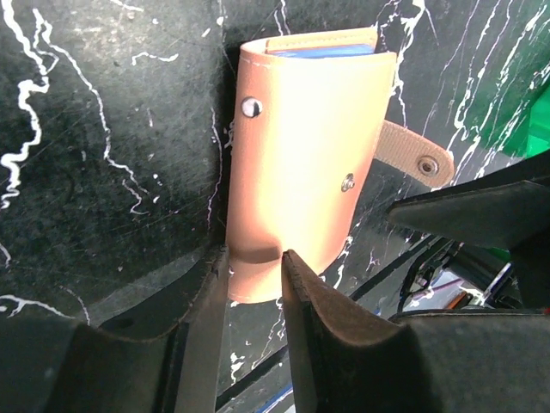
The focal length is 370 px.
what's the real distance the spot at <540, 236> to the spot at <94, 126>
A) 217 mm B) 452 mm
Answer: A) 217 mm
Find the depth of the spot at <486, 139>.
A) 347 mm B) 515 mm
Answer: A) 347 mm
For this image, determine the depth of the spot at <94, 126>.
A) 97 mm B) 66 mm
Answer: A) 97 mm
In terms of depth, which comes first from the camera: the spot at <540, 236> or the spot at <508, 128>?
A) the spot at <540, 236> B) the spot at <508, 128>
Answer: A) the spot at <540, 236>
Report the point-to-point distance between the spot at <508, 128> and the spot at <381, 309>.
A) 359 mm B) 234 mm
Answer: B) 234 mm
Which object has the greater depth, the spot at <381, 309> or the spot at <159, 34>?
A) the spot at <159, 34> B) the spot at <381, 309>
Answer: B) the spot at <381, 309>
Need depth of the spot at <130, 28> from the camera.
A) 90 mm B) 148 mm
Answer: A) 90 mm
